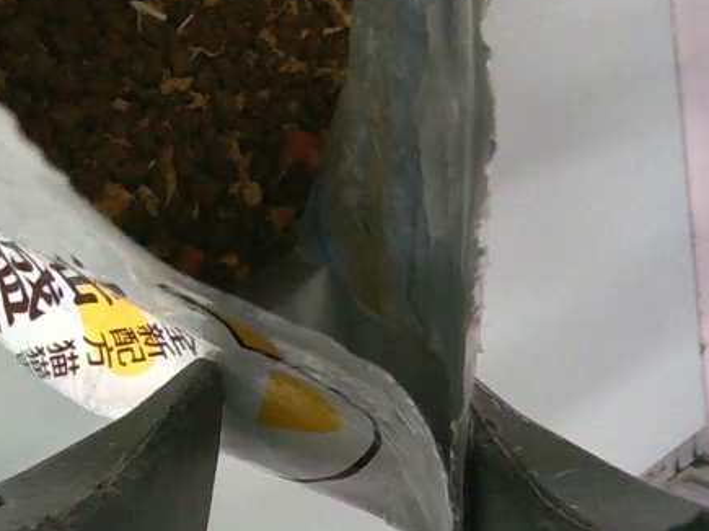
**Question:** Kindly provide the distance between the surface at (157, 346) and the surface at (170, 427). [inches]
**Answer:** 2.3 in

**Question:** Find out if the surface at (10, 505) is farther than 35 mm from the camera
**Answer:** Yes

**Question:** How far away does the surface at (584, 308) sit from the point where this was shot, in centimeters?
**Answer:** 54.7 cm

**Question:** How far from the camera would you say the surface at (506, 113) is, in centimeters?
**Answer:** 48.1 cm

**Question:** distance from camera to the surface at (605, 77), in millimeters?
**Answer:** 538 mm

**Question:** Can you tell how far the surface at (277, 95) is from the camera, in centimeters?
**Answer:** 22.9 cm

